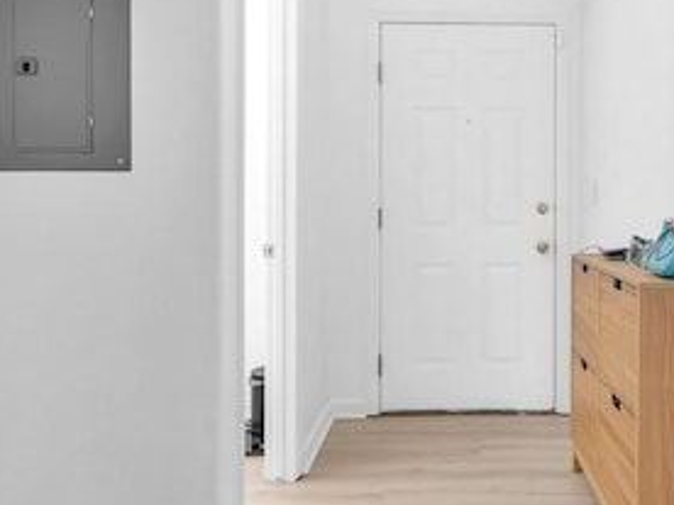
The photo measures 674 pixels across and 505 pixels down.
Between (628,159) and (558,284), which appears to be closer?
(628,159)

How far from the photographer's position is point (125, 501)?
251 centimetres

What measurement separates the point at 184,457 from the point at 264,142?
179 centimetres

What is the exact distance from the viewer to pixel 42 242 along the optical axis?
8.22 ft

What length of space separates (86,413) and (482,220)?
2.67 metres

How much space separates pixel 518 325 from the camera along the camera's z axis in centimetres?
473

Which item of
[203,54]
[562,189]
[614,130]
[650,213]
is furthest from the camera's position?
[562,189]

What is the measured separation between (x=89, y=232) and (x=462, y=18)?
2733mm

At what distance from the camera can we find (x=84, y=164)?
2.48 meters

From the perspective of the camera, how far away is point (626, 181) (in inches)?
134

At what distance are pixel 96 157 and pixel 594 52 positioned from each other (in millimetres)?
2515

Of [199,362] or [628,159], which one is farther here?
[628,159]

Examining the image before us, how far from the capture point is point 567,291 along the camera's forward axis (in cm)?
467

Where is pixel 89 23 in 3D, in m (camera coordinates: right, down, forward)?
(-0.63, -0.59, 2.47)

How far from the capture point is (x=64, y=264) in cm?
250

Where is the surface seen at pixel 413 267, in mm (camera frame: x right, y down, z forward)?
(405, 73, 4765)

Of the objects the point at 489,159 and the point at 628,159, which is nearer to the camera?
the point at 628,159

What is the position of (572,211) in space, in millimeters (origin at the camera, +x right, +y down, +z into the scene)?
(1211, -213, 4621)

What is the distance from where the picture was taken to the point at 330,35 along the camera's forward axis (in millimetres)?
4691

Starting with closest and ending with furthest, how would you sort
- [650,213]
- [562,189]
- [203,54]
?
[203,54] < [650,213] < [562,189]

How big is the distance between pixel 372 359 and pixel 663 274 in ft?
8.00

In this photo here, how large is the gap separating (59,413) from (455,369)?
2629 millimetres

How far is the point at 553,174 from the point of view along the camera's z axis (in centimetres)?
466
